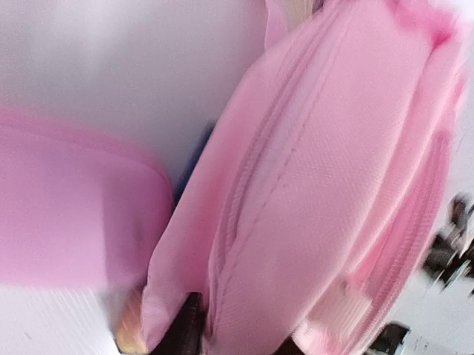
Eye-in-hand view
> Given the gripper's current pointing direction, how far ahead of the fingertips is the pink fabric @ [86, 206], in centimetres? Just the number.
3.8
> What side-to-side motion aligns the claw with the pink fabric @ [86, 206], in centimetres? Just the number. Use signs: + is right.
-7.8
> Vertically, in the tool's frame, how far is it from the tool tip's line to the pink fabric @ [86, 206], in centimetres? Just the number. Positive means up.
1.9
